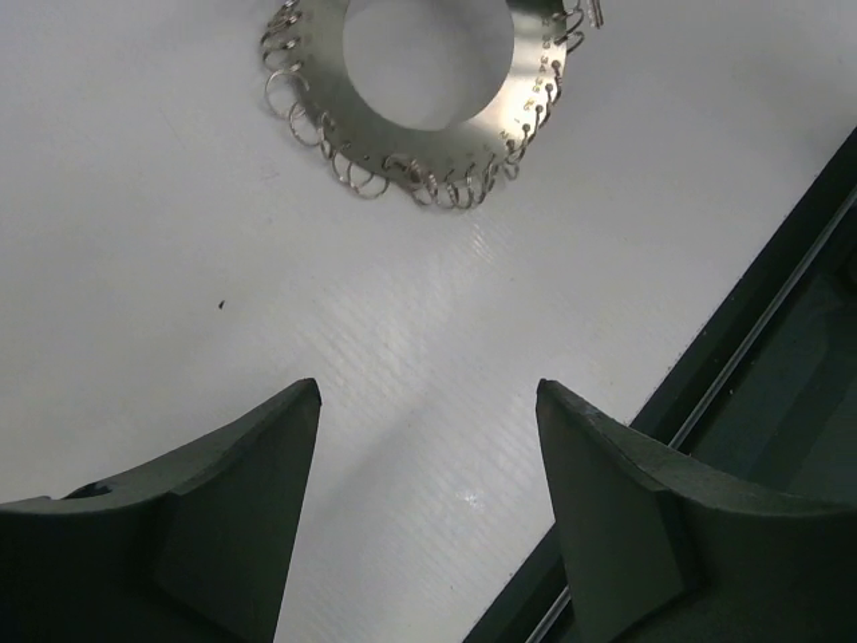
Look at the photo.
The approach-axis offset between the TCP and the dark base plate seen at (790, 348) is 12 centimetres.
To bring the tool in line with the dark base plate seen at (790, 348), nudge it right.
